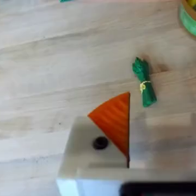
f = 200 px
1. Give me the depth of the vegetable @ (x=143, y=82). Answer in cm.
About 40.8cm
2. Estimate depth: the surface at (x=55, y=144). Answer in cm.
About 44.8cm
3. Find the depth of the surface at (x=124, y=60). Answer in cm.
About 46.7cm
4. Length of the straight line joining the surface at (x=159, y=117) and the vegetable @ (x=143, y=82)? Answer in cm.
About 8.1cm
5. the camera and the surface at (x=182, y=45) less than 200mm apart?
No
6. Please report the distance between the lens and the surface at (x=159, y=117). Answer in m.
About 0.402m
